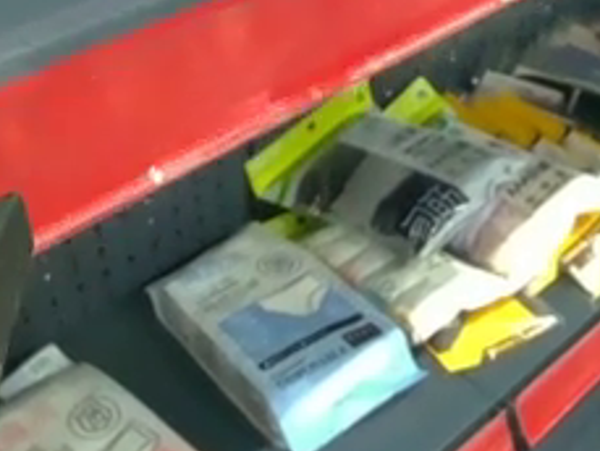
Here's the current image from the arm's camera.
Q1. Checking: how far is pixel [224, 397] from my camera right now (millimetres)? Just the number.
A1. 652

Q2. Check which of pixel [588, 64] and pixel [551, 163] is farther from the camera.
A2. pixel [588, 64]

Q3. which of pixel [174, 276] and pixel [40, 205] does the camera see from farther away
A3. pixel [174, 276]

Q4. Estimate depth: pixel [504, 308]. I need it in millimetres. Just the number.
A4. 702

Q5. i need the depth for pixel [462, 211]
I need it in millimetres. Just the number.
A5. 693

Q6. How far is pixel [551, 163] to pixel [40, 205] (millimetres)? Just the number.
A6. 596

